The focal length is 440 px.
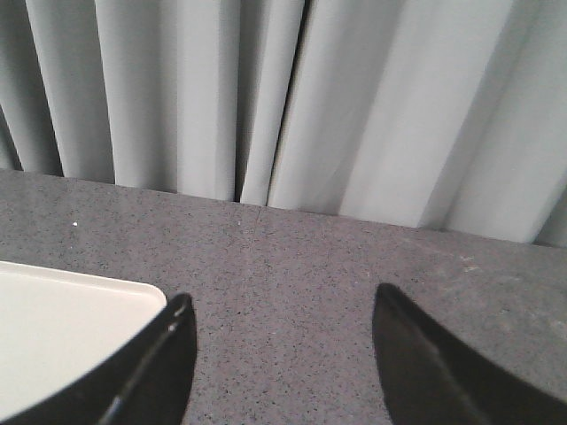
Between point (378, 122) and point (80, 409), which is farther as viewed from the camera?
point (378, 122)

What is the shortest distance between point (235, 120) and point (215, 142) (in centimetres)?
4.2

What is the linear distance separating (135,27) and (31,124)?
237 millimetres

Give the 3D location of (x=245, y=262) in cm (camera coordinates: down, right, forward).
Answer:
(7.9, -4.6, 57.2)

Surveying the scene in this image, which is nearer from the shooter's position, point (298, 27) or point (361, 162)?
point (298, 27)

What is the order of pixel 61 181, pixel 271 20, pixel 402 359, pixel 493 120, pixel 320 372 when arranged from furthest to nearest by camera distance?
pixel 61 181 > pixel 493 120 > pixel 271 20 > pixel 320 372 > pixel 402 359

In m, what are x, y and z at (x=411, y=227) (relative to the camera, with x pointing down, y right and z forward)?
(0.038, 0.201, 0.672)

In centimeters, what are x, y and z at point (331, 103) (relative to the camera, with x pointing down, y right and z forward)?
(-13.2, 6.8, 58.2)

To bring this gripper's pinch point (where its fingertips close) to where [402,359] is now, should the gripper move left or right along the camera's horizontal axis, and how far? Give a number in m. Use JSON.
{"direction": "right", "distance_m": 0.022}

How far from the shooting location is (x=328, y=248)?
24.05 inches

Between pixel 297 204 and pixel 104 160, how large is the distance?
0.316 meters

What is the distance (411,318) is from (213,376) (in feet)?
1.279

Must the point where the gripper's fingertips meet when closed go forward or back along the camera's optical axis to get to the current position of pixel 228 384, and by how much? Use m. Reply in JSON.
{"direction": "forward", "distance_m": 0.318}

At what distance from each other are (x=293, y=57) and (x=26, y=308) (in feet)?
1.384

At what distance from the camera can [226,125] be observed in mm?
603

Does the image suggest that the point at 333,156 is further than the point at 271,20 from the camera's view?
Yes

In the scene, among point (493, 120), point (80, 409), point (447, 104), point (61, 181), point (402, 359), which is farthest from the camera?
point (61, 181)

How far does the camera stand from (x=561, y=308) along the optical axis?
22.23 inches

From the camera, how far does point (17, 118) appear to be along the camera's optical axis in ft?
2.091

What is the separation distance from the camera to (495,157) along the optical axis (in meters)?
0.628

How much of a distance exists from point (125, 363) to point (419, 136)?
0.574 meters

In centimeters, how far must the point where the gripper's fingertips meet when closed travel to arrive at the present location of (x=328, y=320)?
41.0

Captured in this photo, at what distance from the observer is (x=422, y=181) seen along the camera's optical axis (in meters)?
0.628

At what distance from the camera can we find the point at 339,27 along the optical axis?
51.9cm

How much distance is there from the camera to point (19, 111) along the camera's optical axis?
2.081 ft

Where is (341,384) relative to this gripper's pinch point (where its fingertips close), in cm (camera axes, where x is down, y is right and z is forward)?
(15.4, 5.9, 33.0)

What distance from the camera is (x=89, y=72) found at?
0.613 meters
